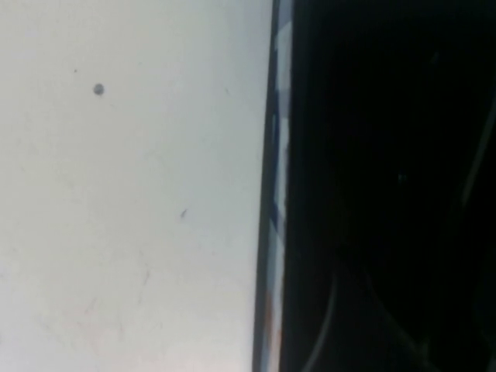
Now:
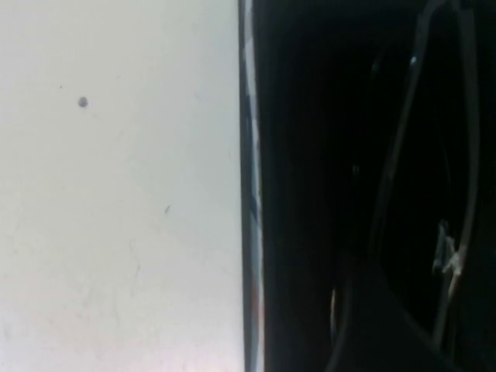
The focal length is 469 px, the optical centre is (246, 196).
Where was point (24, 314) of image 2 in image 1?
[18, 318]
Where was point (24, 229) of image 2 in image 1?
[24, 226]
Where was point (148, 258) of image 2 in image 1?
[158, 267]
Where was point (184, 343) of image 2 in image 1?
[192, 363]
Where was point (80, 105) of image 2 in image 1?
[96, 92]
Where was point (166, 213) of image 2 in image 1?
[181, 218]
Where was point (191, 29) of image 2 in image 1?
[224, 16]
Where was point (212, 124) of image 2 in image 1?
[240, 123]
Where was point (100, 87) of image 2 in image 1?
[118, 74]
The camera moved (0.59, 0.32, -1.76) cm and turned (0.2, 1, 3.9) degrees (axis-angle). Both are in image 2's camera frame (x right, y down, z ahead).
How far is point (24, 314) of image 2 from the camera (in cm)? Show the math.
In image 1: (18, 318)
Lens distortion: small
With the camera's turn undone = (18, 318) rotated by (-0.2, -1, -3.9) degrees = (17, 336)
Shift in y = 336 − 314 = 22 px
Pixels from centre = 336 − 196 = 140 px
Depth = (focal length × move down − pixels from centre × move ahead) ÷ shift = (469 × 0.32 − 140 × (-1.76)) ÷ 22 = (150.08 − (-246.4)) ÷ 22 = 396.48 ÷ 22 = 18.0 cm
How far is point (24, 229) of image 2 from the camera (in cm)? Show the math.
In image 1: (24, 226)
Lens distortion: small
With the camera's turn undone = (24, 226) rotated by (-0.2, -1, -3.9) degrees = (16, 243)
Shift in y = 243 − 229 = 14 px
Pixels from centre = 243 − 196 = 47 px
Depth = (focal length × move down − pixels from centre × move ahead) ÷ shift = (469 × 0.32 − 47 × (-1.76)) ÷ 14 = (150.08 − (-82.72)) ÷ 14 = 232.8 ÷ 14 = 16.6 cm
